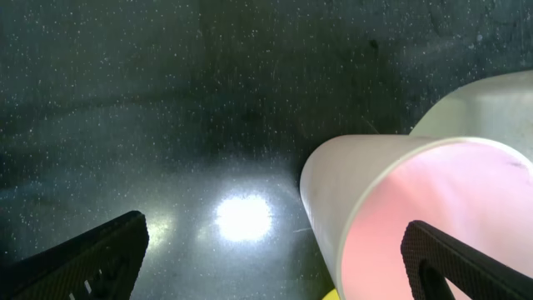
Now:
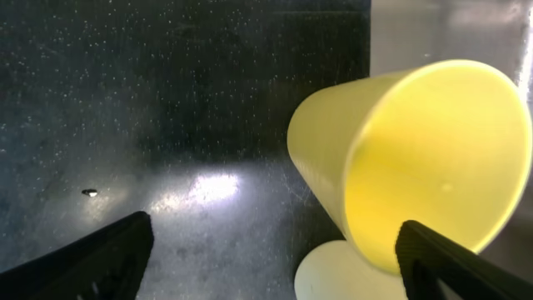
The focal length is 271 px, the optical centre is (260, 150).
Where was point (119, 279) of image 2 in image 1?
on the gripper
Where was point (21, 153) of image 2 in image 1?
out of view
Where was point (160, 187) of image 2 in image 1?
out of view
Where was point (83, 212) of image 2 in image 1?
out of view
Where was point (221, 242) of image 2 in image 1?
out of view
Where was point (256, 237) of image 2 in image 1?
out of view
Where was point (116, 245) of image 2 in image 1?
on the gripper
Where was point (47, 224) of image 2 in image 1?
out of view
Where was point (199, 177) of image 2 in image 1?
out of view
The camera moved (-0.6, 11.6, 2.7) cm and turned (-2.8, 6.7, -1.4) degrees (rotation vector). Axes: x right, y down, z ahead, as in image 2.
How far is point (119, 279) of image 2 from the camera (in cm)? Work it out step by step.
In image 1: it moves with the camera, so can't triangulate
Estimated depth ≈ 7.8 cm
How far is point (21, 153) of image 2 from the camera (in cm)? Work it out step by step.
In image 1: out of view, so can't triangulate
Estimated depth ≈ 12.9 cm
